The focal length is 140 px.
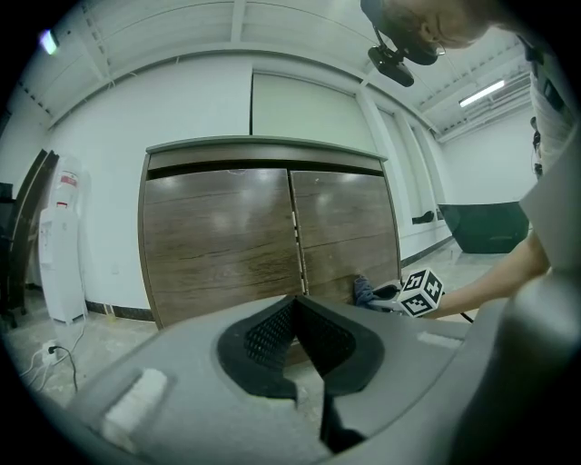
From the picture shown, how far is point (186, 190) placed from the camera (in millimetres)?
254

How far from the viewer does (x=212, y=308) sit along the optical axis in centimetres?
25.2

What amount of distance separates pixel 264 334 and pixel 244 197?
0.905 ft

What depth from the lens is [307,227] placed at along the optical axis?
1.077 ft

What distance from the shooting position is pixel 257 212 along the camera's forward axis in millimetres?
298

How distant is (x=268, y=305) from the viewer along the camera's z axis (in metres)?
0.089

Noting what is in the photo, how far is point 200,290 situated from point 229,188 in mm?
232

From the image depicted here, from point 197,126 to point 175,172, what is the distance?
0.862m

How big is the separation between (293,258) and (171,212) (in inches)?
11.63

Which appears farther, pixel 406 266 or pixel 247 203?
pixel 406 266

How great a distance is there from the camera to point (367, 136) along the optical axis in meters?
1.406

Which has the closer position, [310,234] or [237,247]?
[237,247]

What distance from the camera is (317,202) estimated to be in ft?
1.121

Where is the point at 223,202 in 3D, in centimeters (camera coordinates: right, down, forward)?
(-14.9, -6.1, 27.8)

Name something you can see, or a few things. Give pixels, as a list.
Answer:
- white appliance (64, 236)

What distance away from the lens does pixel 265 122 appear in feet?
3.507

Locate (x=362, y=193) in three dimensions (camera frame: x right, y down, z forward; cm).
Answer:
(21.7, -11.1, 38.9)

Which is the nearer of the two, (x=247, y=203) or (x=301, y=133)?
(x=247, y=203)
